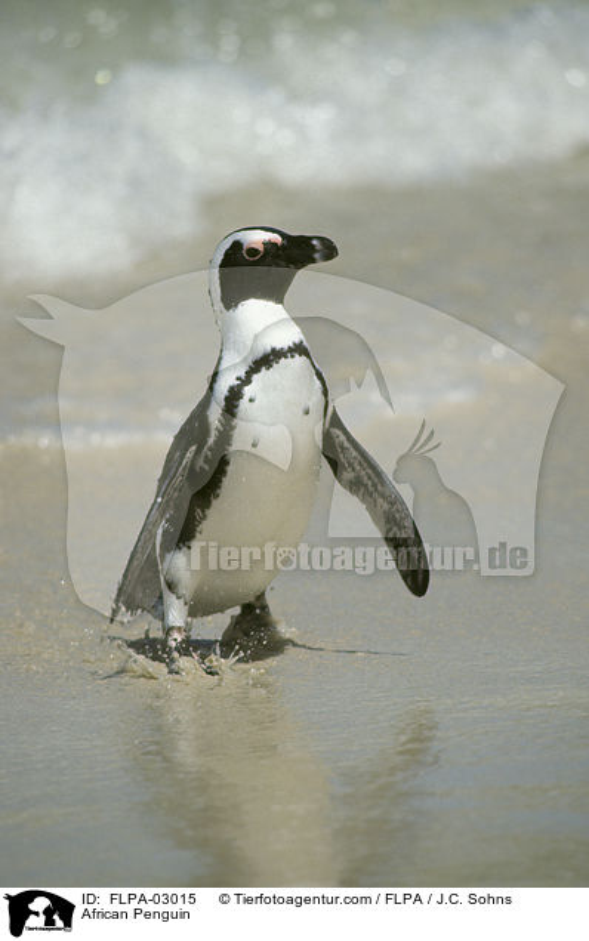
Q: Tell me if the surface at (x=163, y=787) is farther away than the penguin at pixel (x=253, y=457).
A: No
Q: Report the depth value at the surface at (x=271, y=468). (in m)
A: 1.89 m
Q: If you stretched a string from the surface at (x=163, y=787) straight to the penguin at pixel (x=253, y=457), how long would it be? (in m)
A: 0.49 m
